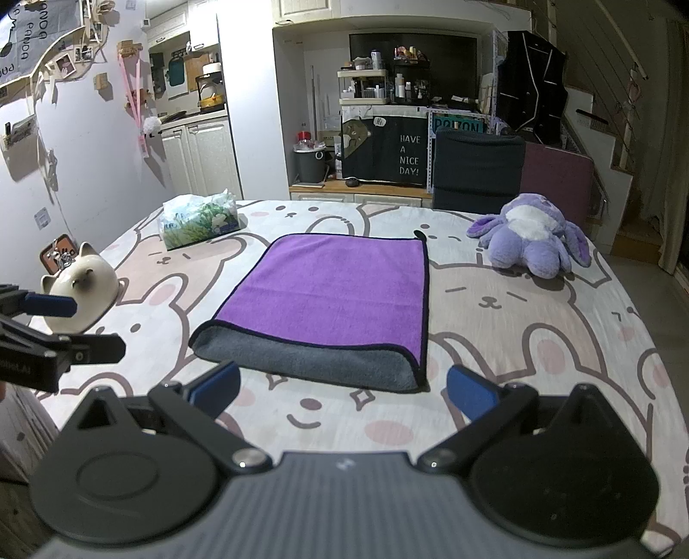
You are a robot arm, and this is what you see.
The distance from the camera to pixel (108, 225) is 0.95 metres.
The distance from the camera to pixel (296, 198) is 2.41 metres.
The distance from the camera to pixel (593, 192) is 1.69 metres.
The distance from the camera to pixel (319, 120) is 2.40 metres.
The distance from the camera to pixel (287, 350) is 0.37 metres.
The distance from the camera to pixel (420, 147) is 2.00 metres.
